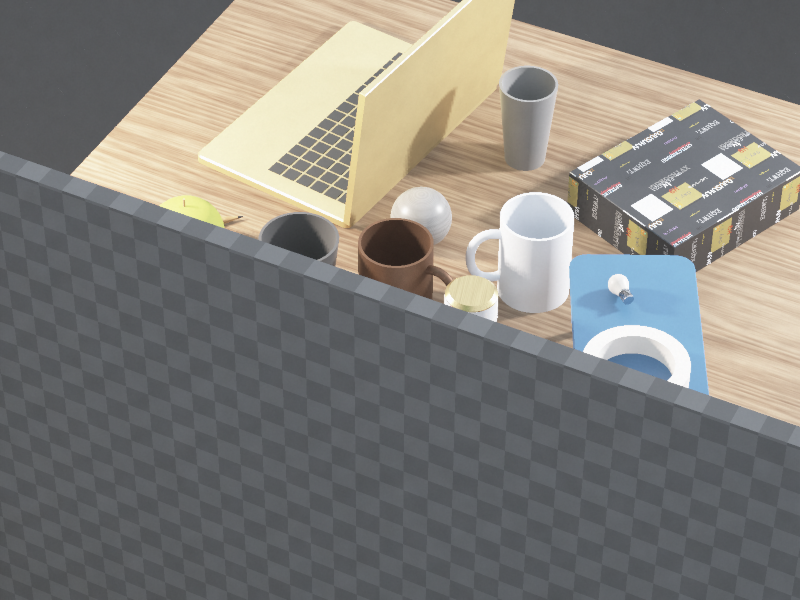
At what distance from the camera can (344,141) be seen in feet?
9.292

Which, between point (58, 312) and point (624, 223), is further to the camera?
point (624, 223)

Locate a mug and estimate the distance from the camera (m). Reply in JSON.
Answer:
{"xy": [530, 252], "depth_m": 2.586}

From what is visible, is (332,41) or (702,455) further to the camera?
(332,41)

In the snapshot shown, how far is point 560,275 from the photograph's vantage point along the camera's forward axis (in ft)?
8.597

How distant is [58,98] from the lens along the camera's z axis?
12.870 ft

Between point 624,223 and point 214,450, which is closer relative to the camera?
point 214,450

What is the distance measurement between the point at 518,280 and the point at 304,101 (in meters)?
0.414

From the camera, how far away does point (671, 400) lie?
74.19 inches

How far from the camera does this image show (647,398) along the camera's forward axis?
1.892 metres

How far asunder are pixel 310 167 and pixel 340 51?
21.7 cm

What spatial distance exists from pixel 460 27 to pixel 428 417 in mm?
809

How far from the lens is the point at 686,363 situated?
2422mm

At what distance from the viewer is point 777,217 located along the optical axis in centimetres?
274.6

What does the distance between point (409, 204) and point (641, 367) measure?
36.2 cm

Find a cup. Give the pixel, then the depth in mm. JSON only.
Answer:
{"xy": [527, 115], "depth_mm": 2752}

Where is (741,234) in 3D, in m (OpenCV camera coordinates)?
(0.372, -0.071, 2.713)

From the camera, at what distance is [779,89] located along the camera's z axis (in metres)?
3.950

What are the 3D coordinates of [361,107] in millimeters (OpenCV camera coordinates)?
(-40, -202, 2607)
